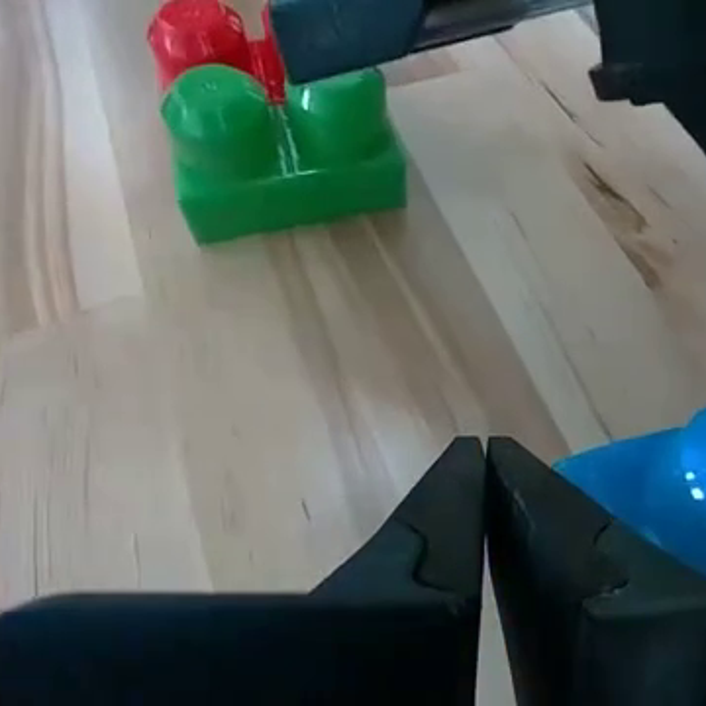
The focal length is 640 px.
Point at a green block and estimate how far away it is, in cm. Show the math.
Pixel: (293, 165)
Opposite edges: (172, 161), (388, 121)
Size in pixels = √((388 - 172)² + (161 - 121)²) = 220 px
Actual size ≈ 5.8 cm
Depth = focal length × actual size / size in pixels = 640 × 5.8 / 220 = 16.9 cm
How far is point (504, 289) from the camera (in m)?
0.18
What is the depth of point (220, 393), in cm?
16.0
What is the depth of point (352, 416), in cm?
15.8
